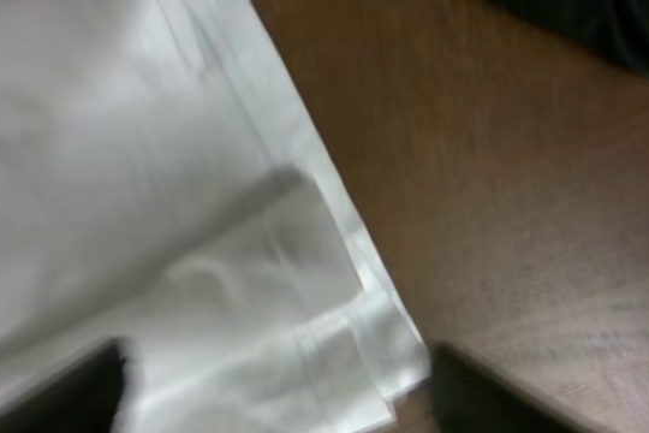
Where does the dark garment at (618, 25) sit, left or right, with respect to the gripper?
I'm going with right.
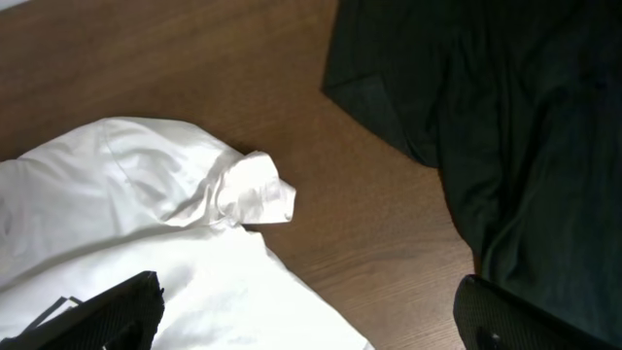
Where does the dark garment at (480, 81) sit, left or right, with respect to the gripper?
I'm going with right.
